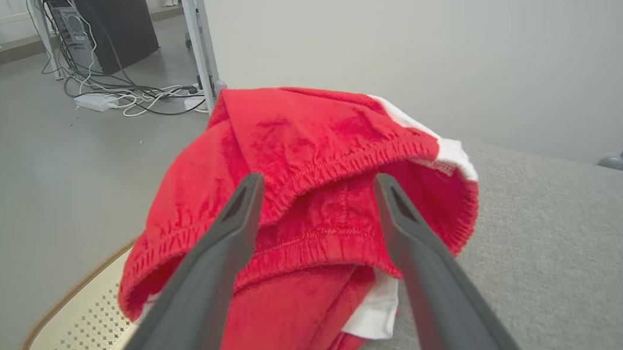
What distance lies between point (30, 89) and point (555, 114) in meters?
2.392

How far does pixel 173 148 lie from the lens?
3.562 feet

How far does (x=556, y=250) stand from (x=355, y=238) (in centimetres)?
18.6

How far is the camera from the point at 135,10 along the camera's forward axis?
1.615 m

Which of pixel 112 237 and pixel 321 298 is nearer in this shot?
pixel 321 298

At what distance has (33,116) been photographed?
137.3 cm

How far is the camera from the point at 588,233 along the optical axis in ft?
0.735

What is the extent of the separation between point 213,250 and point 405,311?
0.160 m

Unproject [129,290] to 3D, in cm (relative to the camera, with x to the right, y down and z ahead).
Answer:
(-9.0, 5.8, 14.8)

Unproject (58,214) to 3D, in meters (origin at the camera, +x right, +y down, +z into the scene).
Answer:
(-0.746, 0.116, 0.868)

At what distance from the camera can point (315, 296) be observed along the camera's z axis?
5.86 inches

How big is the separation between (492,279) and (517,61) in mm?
486

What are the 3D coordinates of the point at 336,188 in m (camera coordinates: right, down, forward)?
(0.013, 0.007, 0.149)

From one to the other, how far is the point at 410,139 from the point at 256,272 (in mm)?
101

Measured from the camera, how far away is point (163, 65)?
5.683 feet

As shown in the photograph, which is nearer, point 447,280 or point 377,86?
point 447,280

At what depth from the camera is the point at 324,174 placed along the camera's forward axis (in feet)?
0.456

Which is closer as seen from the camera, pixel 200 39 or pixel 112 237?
pixel 112 237

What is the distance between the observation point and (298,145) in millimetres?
159

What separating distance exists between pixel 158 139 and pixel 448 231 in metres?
1.211

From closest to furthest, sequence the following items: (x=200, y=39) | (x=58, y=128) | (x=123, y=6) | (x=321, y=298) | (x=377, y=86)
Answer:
1. (x=321, y=298)
2. (x=377, y=86)
3. (x=200, y=39)
4. (x=58, y=128)
5. (x=123, y=6)

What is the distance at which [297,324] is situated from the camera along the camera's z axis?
0.147 meters

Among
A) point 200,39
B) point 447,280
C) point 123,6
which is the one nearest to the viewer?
point 447,280
